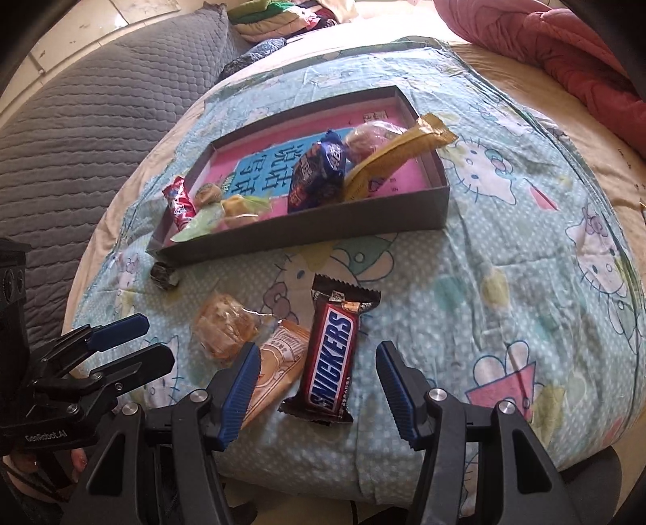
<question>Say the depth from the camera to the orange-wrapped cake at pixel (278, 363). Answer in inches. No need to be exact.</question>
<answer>about 6 inches</answer>
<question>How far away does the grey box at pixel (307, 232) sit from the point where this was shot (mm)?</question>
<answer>about 187 millimetres</answer>
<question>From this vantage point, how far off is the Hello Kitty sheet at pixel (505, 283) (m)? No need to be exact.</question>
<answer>about 0.13 metres</answer>
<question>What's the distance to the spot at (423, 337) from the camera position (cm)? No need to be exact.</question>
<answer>about 13 centimetres</answer>
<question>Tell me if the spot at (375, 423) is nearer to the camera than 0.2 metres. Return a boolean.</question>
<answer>true</answer>
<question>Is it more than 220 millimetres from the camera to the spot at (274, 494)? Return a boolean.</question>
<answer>false</answer>
